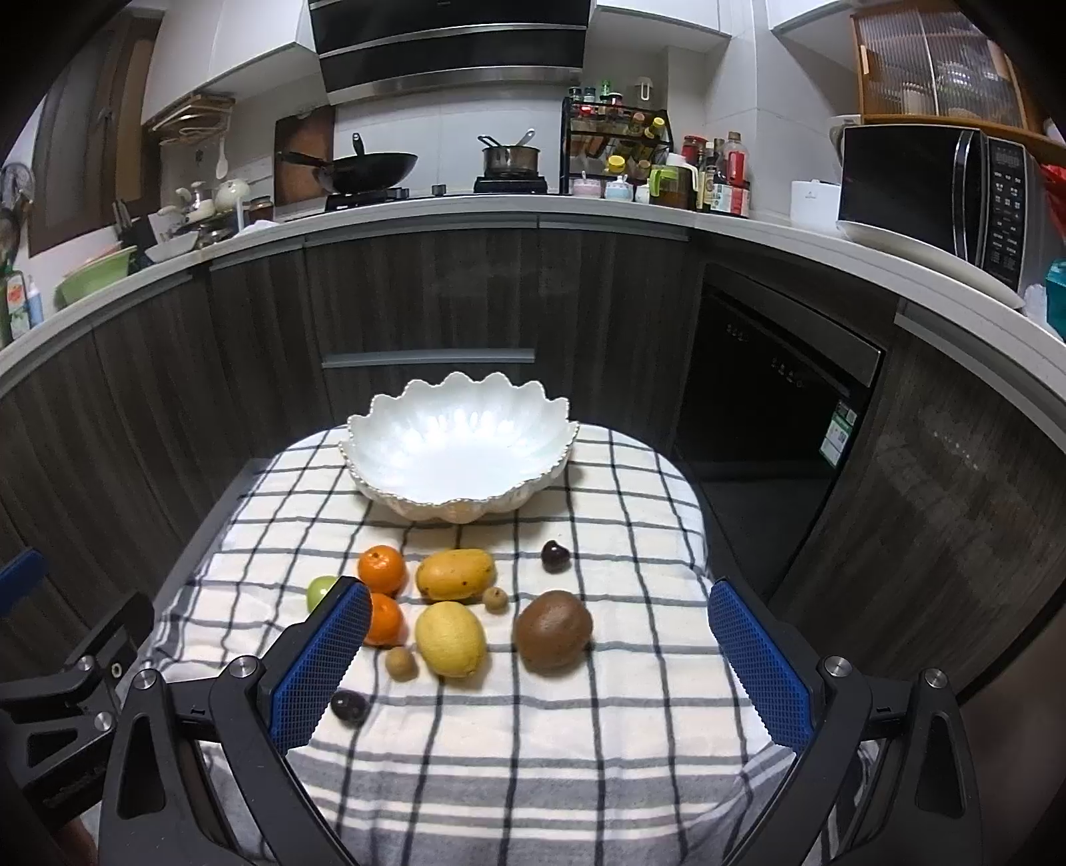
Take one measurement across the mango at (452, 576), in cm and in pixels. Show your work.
Actual size ≈ 7.6 cm
Endpoints: (414, 576), (497, 576)
Size in the image = 497 − 414 = 83 px
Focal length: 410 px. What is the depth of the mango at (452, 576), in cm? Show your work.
Depth = focal length × actual size / size in the image = 410 × 7.6 / 83 = 37.5 cm
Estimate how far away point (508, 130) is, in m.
1.105
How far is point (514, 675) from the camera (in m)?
0.298
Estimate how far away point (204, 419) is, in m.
0.916
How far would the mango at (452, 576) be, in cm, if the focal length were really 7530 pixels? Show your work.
Depth = focal length × actual size / size in the image = 7530 × 7.6 / 83 = 689.5 cm
